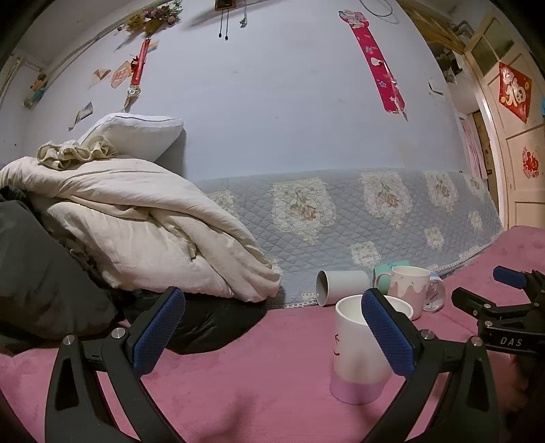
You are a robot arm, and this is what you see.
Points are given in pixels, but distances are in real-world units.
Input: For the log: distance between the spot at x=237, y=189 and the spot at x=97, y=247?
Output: 45.1 centimetres.
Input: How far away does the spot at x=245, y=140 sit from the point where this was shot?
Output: 70.0 centimetres.
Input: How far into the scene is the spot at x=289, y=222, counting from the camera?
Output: 60.4 centimetres.
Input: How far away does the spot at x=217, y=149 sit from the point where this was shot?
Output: 70.4 centimetres.
